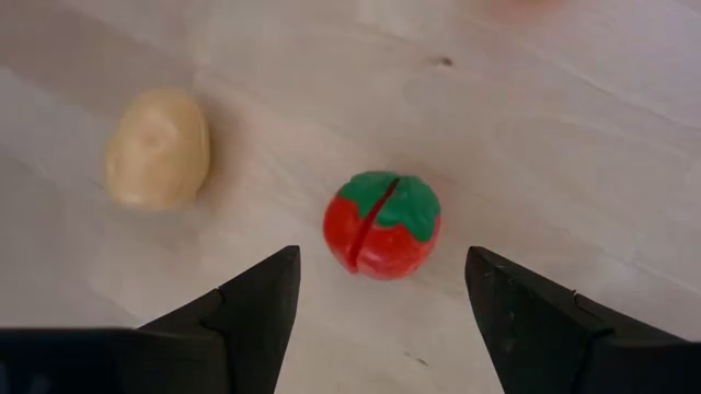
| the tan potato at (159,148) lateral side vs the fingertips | Left |
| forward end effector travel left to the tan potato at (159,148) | 0.05 m |
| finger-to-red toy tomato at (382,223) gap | 0.02 m |
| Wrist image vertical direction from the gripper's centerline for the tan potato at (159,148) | Up |
